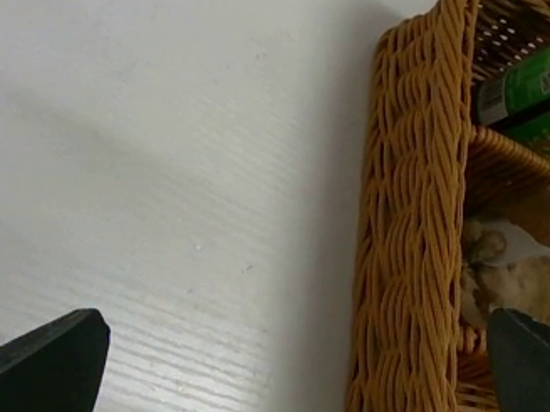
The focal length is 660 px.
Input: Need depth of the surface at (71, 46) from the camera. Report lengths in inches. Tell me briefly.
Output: Approximately 10.0 in.
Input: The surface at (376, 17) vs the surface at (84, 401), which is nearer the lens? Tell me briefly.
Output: I'd say the surface at (84, 401).
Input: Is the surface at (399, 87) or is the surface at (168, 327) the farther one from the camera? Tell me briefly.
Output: Probably the surface at (399, 87).
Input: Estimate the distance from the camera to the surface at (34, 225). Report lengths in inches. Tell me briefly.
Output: The camera is 8.9 in from the surface at (34, 225).
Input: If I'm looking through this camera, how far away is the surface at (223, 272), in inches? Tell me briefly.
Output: About 10.0 in.
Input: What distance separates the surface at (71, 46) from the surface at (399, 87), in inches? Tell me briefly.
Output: Just about 5.6 in.
